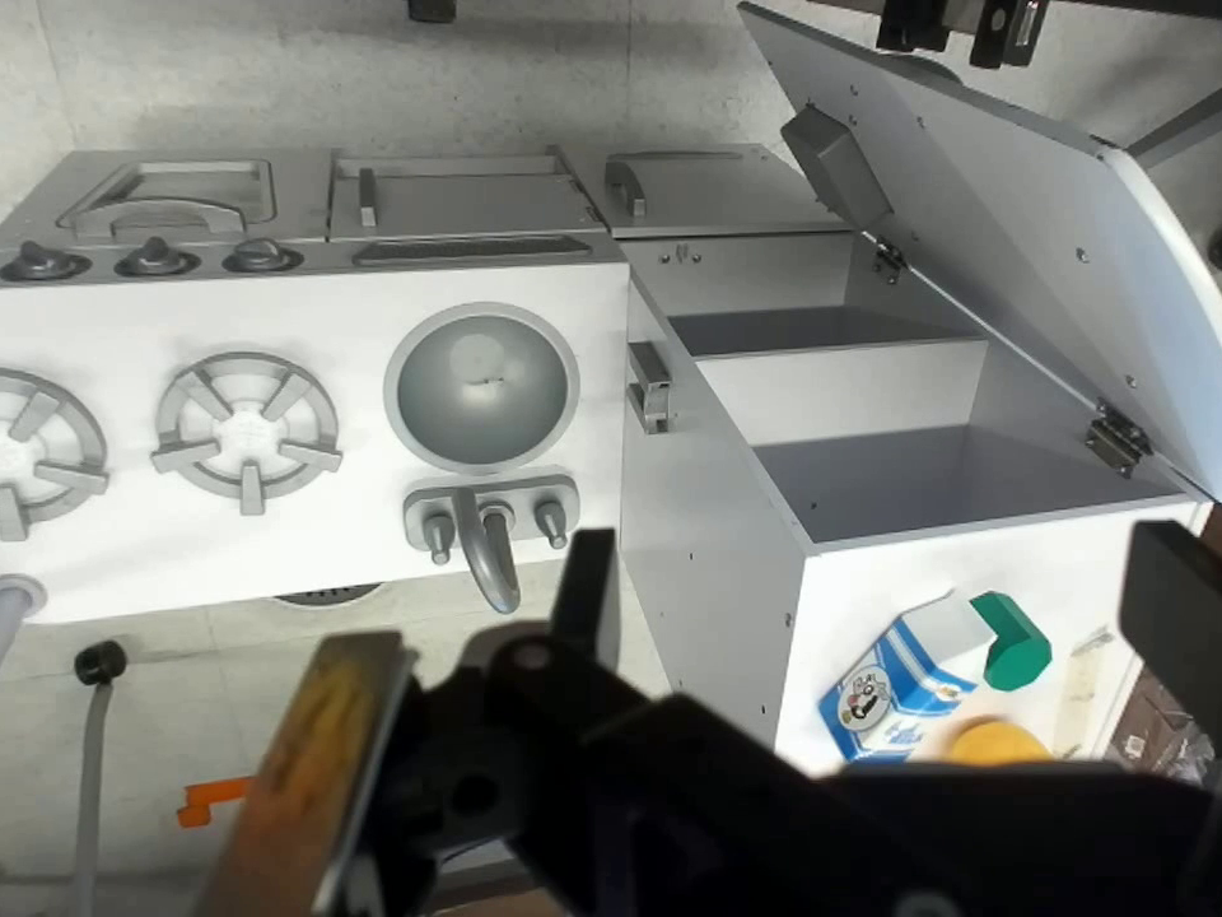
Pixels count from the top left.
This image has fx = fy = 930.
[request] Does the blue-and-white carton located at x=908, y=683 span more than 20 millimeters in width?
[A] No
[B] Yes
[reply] [B]
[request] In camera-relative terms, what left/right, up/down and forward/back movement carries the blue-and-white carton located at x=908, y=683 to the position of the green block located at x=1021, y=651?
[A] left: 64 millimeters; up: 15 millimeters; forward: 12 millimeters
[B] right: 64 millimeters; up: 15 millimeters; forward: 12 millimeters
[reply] [B]
